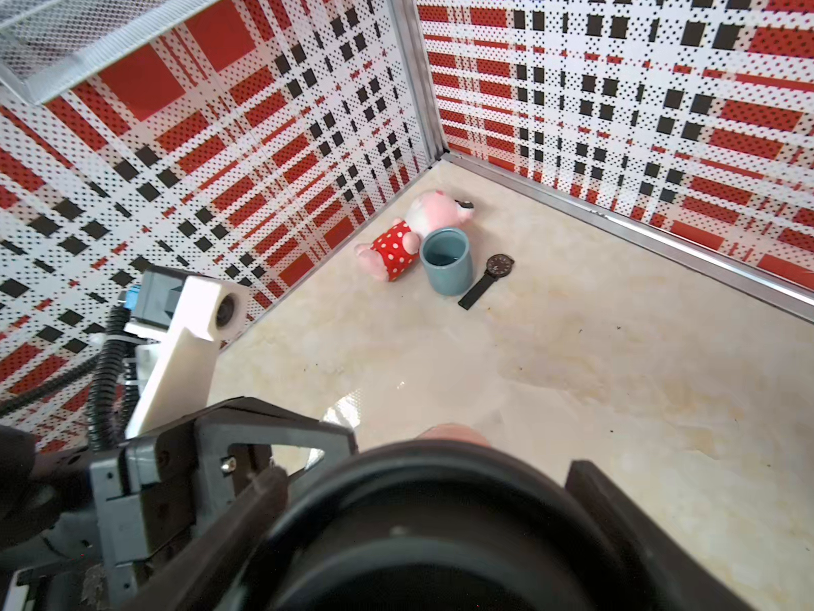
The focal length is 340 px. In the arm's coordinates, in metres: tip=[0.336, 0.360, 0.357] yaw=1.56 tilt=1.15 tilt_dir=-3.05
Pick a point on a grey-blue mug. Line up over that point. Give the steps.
Grey-blue mug: pixel (450, 281)
Going straight down, the gripper lands at: (427, 495)
Error right in the image ≈ -0.030 m (as if seen from straight overhead; perspective puts the point's pixel right of the landing spot)
Error up in the image ≈ 0.325 m
Image right, in the arm's axes = (cos(yaw), sin(yaw)) = (cos(1.56), sin(1.56)) = (0.011, 1.000)
Image up, in the arm's axes = (-sin(yaw), cos(yaw)) = (-1.000, 0.011)
Move = error right * image right + error up * image up = -0.030 * (0.011, 1.000) + 0.325 * (-1.000, 0.011) = (-0.325, -0.026) m
New position = tip + move = (0.336, 0.360) + (-0.325, -0.026) = (0.011, 0.334) m
Length of the move = sqrt((-0.325)^2 + (-0.026)^2) = 0.326 m
Already lined up (within 0.02 m)? 0.326 >= 0.02, so no
